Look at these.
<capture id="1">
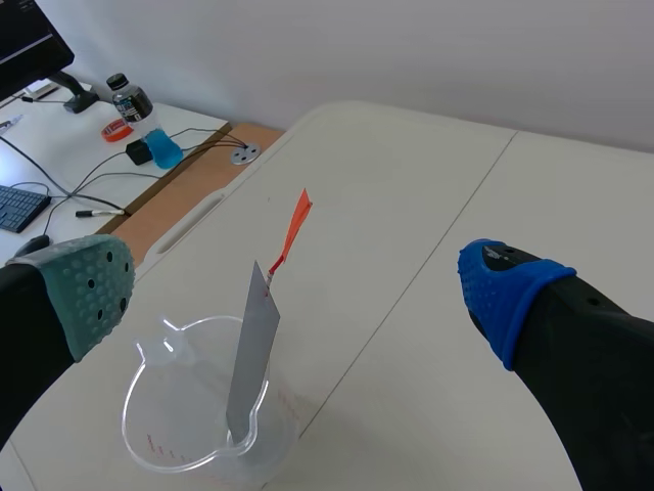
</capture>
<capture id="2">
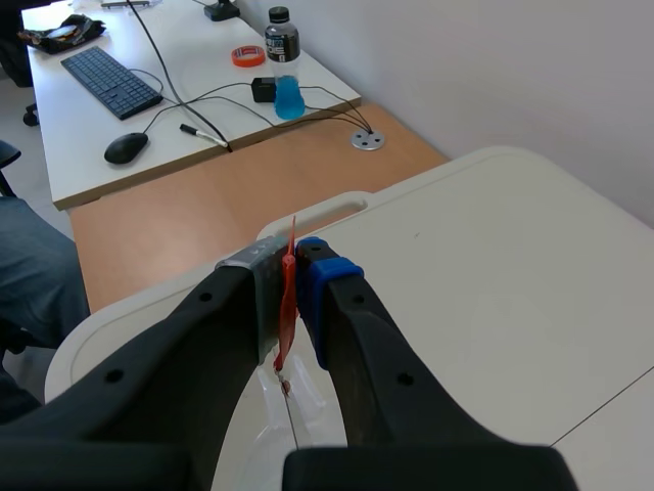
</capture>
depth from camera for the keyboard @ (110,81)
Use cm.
That's 104.2cm.
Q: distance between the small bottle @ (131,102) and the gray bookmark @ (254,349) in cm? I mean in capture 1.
82.0cm
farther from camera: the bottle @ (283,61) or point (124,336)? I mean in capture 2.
It's the bottle @ (283,61).
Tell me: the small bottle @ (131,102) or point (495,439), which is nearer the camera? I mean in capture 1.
Going with point (495,439).
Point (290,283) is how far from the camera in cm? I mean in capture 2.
Point (290,283) sits about 12.0cm away.
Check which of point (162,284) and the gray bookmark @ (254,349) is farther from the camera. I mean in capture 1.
Point (162,284).
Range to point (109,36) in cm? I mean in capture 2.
126.2cm from the camera.
